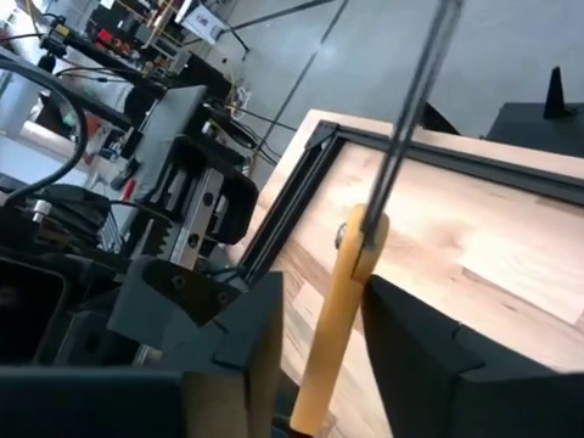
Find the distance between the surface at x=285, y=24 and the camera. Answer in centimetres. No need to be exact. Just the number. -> 375
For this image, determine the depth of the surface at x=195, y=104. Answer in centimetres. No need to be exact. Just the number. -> 104
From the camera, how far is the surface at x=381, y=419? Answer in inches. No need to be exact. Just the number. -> 16
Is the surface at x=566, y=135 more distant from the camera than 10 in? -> yep
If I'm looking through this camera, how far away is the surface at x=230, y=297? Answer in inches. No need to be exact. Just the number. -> 7
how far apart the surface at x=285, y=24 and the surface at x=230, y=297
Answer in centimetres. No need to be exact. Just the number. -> 404
